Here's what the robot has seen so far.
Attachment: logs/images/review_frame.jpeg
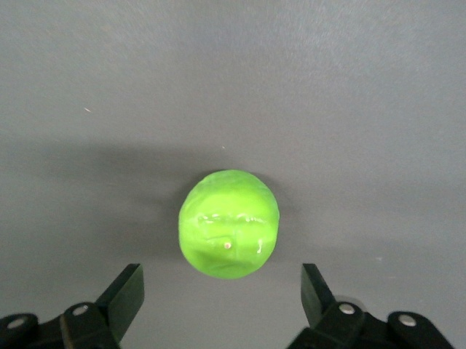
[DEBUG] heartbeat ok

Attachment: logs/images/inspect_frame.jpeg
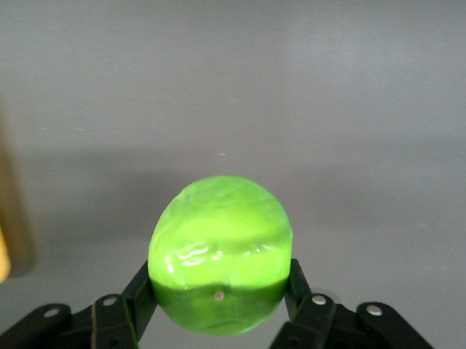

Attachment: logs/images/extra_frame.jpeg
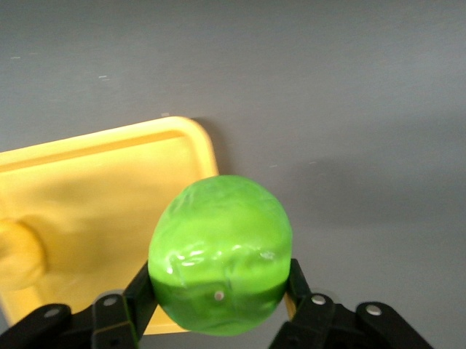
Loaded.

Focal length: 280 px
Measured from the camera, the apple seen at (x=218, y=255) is 11.4 cm away.
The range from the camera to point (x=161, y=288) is 12.5 cm.
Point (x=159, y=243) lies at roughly 12.5 cm from the camera.
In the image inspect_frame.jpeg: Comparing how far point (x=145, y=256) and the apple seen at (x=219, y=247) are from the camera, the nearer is the apple seen at (x=219, y=247).
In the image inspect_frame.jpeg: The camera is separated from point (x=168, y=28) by 29.6 cm.
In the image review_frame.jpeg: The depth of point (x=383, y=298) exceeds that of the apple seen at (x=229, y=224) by 9.5 cm.
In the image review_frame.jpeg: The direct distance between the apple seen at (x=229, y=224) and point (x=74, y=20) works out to 19.2 cm.
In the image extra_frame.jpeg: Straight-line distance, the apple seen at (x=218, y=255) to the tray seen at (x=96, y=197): 29.0 cm.
